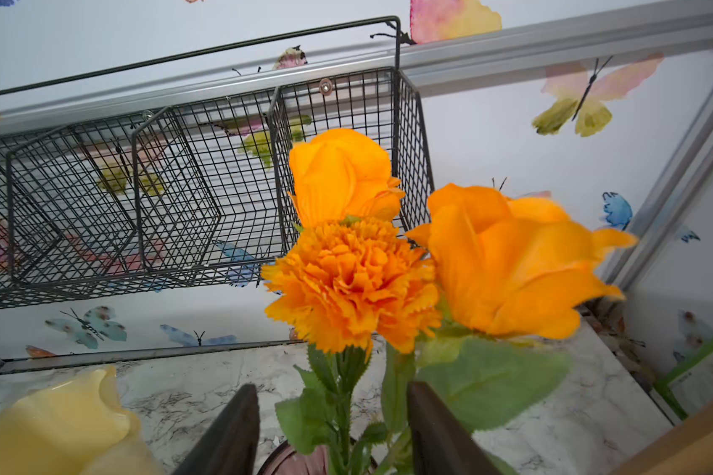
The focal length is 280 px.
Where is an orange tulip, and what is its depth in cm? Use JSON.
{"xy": [516, 257], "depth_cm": 9.4}
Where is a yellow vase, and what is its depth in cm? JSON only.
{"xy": [64, 443], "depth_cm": 25.0}
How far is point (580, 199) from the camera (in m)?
0.393
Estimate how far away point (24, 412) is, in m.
0.234
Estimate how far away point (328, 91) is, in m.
0.286
